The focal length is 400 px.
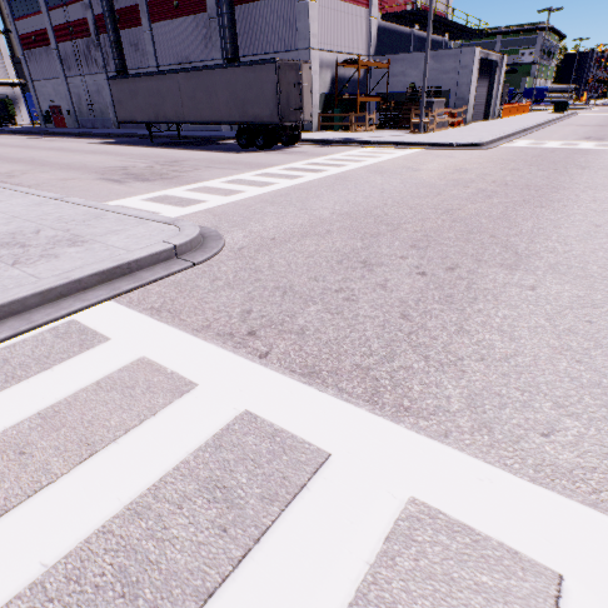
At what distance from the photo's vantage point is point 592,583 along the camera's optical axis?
1.96 meters

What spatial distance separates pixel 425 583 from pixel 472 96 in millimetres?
33296

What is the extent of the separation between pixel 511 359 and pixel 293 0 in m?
29.2

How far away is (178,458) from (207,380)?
2.86 feet

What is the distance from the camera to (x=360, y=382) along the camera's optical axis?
11.4 ft

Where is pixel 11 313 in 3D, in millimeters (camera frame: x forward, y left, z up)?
(4706, 3363, -112)

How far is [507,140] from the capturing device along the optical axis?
812 inches

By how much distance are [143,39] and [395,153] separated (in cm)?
2872

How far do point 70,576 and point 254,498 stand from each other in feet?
3.34

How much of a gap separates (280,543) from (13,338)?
3843 mm

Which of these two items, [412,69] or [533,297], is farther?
[412,69]

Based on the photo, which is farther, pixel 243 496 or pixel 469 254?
pixel 469 254

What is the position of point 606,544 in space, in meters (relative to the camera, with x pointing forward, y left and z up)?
(2.13, -1.65, -1.31)

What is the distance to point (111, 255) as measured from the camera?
5936mm

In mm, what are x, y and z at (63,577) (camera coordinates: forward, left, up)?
(2135, 1267, -1443)

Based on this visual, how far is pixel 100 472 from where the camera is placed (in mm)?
2742

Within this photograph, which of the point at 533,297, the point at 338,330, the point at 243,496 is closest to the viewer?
the point at 243,496

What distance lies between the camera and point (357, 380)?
3.50 metres

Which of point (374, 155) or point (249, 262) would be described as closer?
point (249, 262)

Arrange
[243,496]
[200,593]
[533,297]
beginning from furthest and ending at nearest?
[533,297]
[243,496]
[200,593]

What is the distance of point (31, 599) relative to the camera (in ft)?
6.70

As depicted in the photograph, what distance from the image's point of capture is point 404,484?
99.7 inches

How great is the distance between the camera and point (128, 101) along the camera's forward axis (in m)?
26.9
